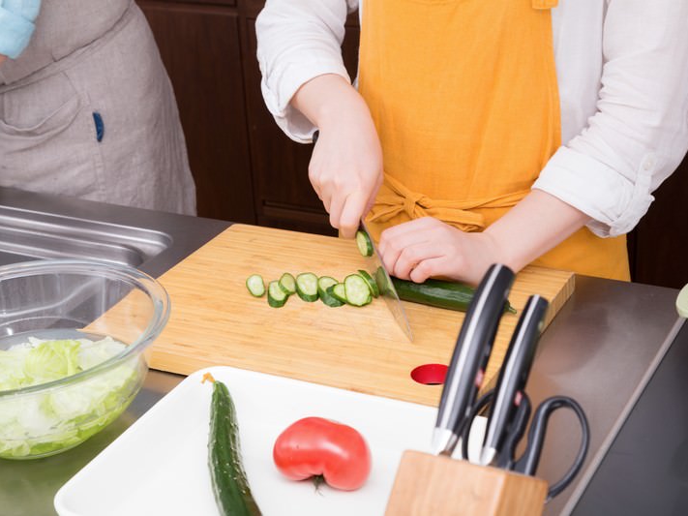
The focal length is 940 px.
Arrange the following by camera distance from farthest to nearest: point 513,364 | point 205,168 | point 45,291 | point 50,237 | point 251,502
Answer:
1. point 205,168
2. point 50,237
3. point 45,291
4. point 251,502
5. point 513,364

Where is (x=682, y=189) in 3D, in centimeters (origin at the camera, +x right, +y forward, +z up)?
(92, 255, 19)

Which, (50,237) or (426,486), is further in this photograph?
(50,237)

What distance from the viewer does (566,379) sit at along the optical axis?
1.13 m

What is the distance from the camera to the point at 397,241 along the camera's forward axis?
1.34 metres

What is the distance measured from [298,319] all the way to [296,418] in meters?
0.25

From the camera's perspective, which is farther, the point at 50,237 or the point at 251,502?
the point at 50,237

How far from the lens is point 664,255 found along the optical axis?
2650mm

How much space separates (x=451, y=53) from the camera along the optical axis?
4.68 ft

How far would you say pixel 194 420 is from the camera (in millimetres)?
1034

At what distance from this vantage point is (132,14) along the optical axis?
2.02m

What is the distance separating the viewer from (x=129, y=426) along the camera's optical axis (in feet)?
3.46

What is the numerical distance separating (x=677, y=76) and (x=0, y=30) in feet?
3.37

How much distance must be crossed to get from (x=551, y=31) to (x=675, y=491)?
0.73 m

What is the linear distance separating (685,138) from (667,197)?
1.25 m

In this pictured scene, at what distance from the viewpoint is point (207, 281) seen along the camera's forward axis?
4.58ft

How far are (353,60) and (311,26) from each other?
49.1 inches

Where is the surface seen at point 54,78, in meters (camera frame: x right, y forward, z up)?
(-0.58, 1.89, 0.36)

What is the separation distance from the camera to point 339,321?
1.28m

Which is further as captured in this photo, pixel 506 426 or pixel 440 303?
pixel 440 303

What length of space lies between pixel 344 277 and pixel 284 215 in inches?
75.1

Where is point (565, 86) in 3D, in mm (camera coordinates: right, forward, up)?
(333, 1409, 258)

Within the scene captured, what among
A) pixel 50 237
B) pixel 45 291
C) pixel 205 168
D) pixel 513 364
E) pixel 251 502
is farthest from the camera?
pixel 205 168
